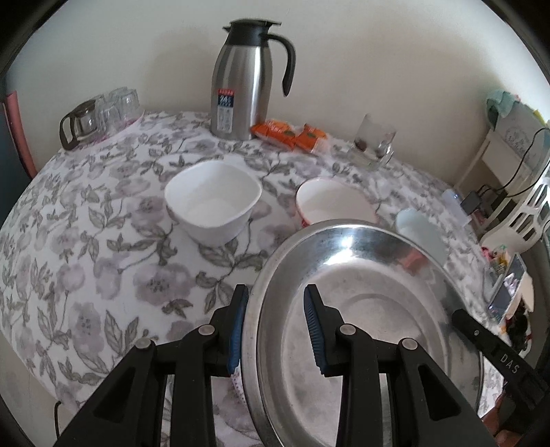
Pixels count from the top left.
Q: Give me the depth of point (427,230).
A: roughly 11.7 in
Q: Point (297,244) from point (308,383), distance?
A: roughly 4.0 in
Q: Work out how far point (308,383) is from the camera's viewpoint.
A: roughly 4.8 in
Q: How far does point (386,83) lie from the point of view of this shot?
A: roughly 15.2 in
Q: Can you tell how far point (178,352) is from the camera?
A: roughly 2.5 in
